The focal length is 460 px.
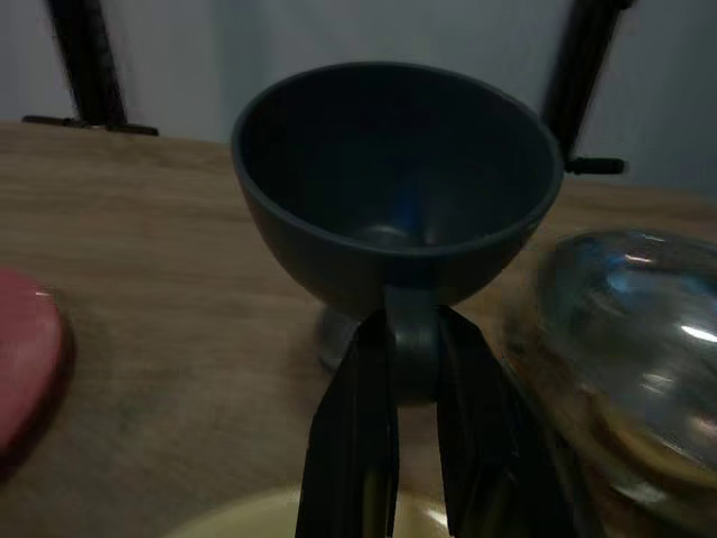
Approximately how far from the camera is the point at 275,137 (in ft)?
0.47

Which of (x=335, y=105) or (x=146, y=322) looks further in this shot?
(x=146, y=322)

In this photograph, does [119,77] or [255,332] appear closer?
[255,332]

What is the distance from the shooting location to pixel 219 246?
32.6 centimetres

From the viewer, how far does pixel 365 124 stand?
163mm

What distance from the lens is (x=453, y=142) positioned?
0.534 ft

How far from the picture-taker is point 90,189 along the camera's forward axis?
394mm

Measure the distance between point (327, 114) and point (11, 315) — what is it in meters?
0.21

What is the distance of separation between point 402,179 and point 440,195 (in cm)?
1.6

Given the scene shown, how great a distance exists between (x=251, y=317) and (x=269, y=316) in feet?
0.03

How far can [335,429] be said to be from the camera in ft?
0.23

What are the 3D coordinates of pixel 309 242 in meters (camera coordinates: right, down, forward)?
(-0.011, -0.005, 0.103)

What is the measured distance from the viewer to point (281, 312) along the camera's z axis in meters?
0.27

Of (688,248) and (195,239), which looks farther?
(195,239)

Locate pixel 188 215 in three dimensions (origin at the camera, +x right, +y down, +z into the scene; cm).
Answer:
(-13.6, -3.8, 36.3)

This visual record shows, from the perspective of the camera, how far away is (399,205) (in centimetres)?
18.0

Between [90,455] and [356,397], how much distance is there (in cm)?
18.1
